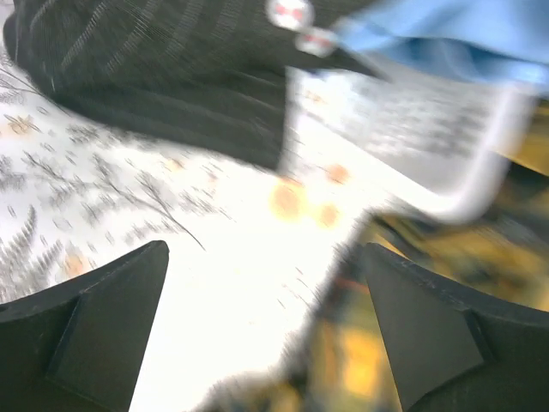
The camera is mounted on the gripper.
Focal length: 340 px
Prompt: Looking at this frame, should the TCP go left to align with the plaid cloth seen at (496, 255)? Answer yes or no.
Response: No.

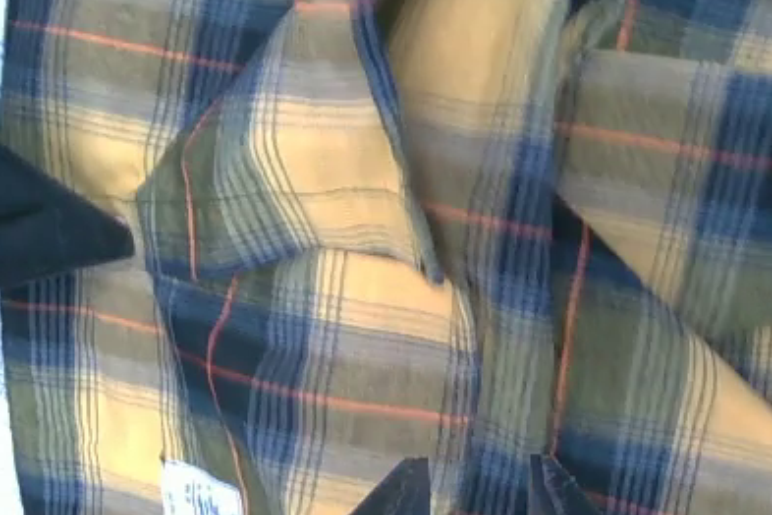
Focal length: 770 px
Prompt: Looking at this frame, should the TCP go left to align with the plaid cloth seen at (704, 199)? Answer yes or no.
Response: No.

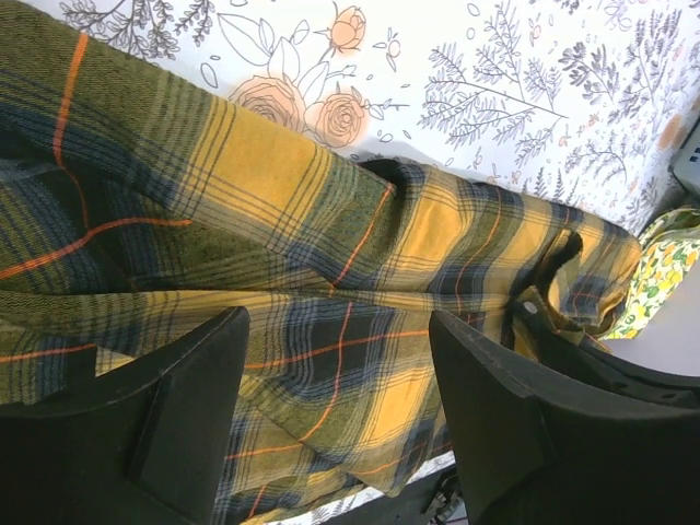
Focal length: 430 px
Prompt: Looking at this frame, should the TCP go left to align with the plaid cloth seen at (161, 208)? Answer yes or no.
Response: Yes.

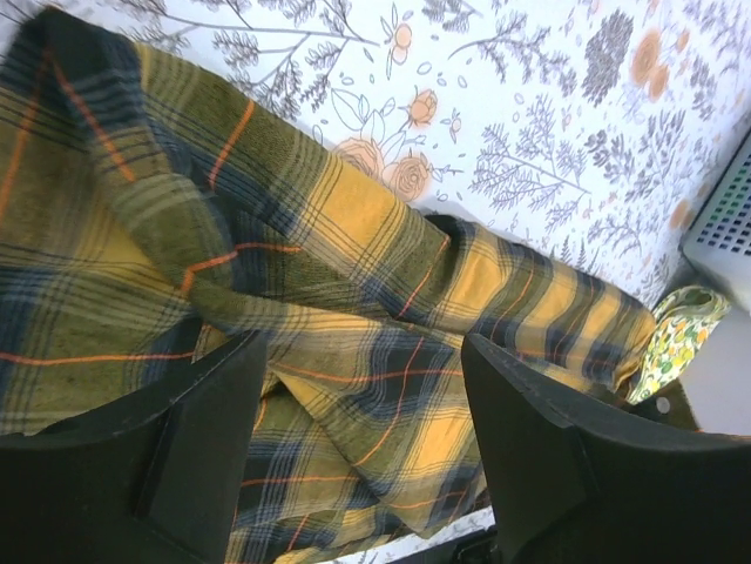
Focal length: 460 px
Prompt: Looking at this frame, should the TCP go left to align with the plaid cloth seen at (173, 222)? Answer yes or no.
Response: Yes.

